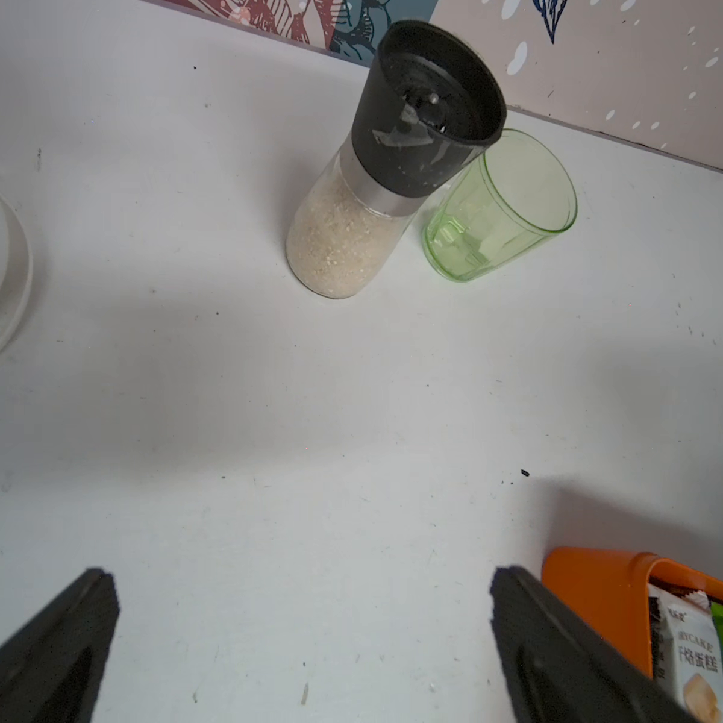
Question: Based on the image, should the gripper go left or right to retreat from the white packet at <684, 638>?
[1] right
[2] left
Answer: 2

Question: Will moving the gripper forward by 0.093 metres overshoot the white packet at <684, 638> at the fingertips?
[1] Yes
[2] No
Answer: 1

